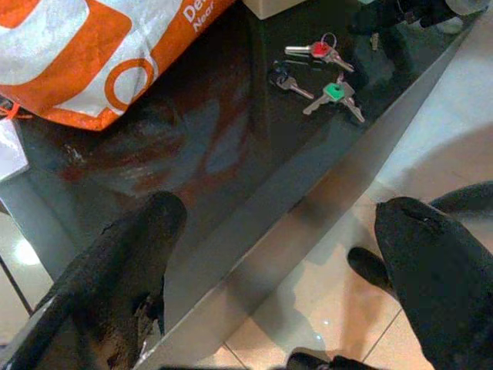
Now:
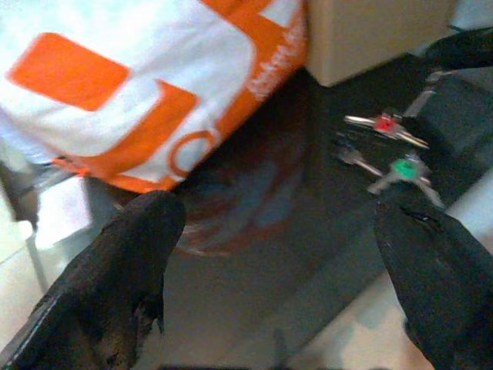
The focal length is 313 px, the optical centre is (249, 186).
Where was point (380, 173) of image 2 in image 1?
[313, 97]
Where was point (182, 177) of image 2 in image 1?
[124, 111]
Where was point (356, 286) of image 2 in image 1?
[295, 195]
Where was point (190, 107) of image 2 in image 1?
[124, 30]
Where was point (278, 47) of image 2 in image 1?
out of view
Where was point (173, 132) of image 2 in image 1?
[108, 59]
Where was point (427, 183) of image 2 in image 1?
[353, 102]
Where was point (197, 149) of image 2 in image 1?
[136, 79]
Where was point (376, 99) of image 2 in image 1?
[310, 30]
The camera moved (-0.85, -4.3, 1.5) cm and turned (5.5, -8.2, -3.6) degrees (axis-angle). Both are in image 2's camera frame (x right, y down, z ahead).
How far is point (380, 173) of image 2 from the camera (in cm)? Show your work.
In image 1: (313, 97)
Lens distortion: small
With the camera's turn undone = (313, 97) rotated by (-5.5, 8.2, 3.6) degrees = (364, 131)
Shift in y = 131 - 173 = -42 px
Pixels from centre = 131 - 186 = -55 px
Depth = (focal length × move down - pixels from centre × move ahead) / shift = (313 × (-4.3) - (-55) × 1.5) / (-42) = (-1345.9 - (-82.5)) / (-42) = -1263.4 / (-42) = 30.1 cm
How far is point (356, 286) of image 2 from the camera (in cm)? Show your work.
In image 1: (295, 195)
Lens distortion: small
With the camera's turn undone = (295, 195) rotated by (-5.5, 8.2, 3.6) degrees = (341, 231)
Shift in y = 231 - 286 = -55 px
Pixels from centre = 231 - 186 = 45 px
Depth = (focal length × move down - pixels from centre × move ahead) / shift = (313 × (-4.3) - 45 × 1.5) / (-55) = (-1345.9 - 67.5) / (-55) = -1413.4 / (-55) = 25.7 cm
